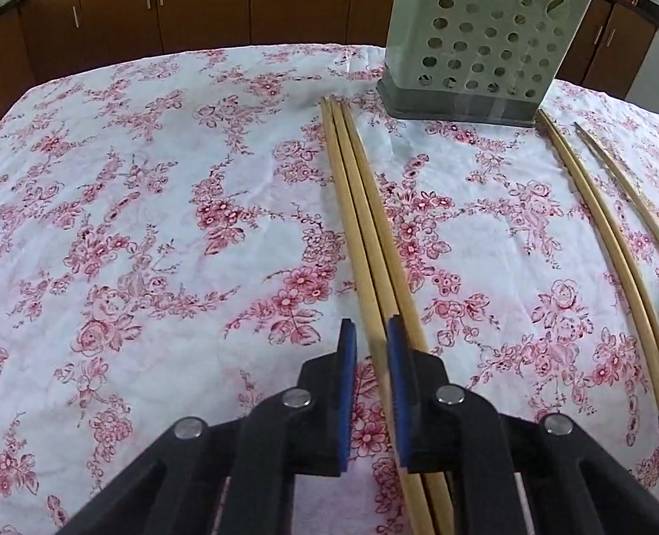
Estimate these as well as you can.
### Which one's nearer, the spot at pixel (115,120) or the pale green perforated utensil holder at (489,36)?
pale green perforated utensil holder at (489,36)

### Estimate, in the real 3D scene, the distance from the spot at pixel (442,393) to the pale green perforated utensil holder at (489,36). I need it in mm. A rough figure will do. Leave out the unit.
211

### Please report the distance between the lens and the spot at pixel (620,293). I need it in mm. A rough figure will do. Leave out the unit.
146

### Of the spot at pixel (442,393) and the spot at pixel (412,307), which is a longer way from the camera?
spot at pixel (412,307)

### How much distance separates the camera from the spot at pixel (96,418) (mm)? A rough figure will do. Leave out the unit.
108

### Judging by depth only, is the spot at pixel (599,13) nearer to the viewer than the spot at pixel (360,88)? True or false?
false

